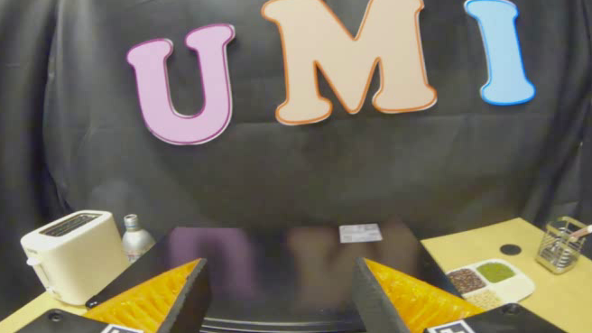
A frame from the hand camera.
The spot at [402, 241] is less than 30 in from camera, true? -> yes
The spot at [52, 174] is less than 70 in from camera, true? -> yes
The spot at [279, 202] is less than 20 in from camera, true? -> no
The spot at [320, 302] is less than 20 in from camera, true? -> yes
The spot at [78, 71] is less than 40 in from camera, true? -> yes
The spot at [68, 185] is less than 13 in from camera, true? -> no
